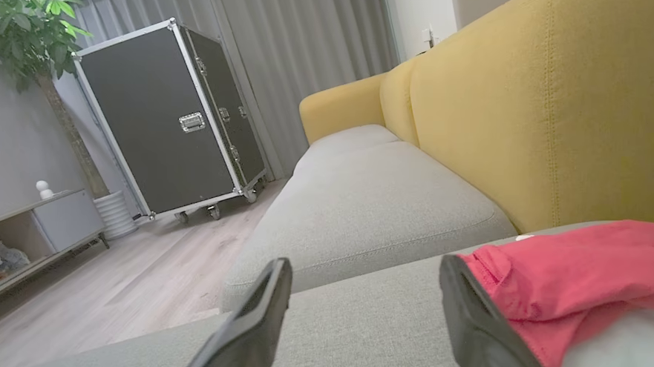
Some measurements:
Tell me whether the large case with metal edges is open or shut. The case is shut.
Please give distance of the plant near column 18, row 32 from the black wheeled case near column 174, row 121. 129 cm.
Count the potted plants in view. One potted plant
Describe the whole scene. The view looks along a sofa with grey seat cushions and a yellow back, with a crumpled pinkish-red cloth lying on it at the right. Beyond the sofa, a tall black case with metal edges and wheels stands on a pale wood-look floor in front of grey curtains. At the left are a leafy plant in a white ribbed pot and a low grey cabinet.
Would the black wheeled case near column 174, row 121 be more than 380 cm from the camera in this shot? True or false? False.
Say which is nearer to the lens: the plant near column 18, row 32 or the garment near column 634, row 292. The garment.
